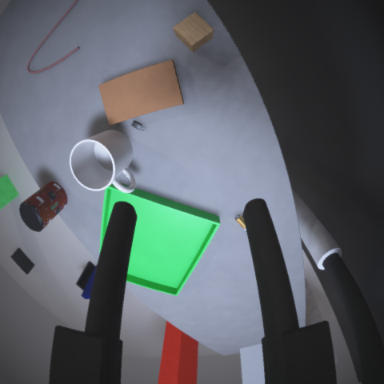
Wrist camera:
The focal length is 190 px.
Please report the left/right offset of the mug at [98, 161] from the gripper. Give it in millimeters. left by 178
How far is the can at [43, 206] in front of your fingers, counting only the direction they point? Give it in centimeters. 13
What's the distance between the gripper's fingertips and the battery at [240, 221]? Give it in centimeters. 29
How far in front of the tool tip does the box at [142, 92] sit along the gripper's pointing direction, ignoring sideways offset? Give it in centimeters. 23
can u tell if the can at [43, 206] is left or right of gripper left
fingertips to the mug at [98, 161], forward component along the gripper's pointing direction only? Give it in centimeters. 22
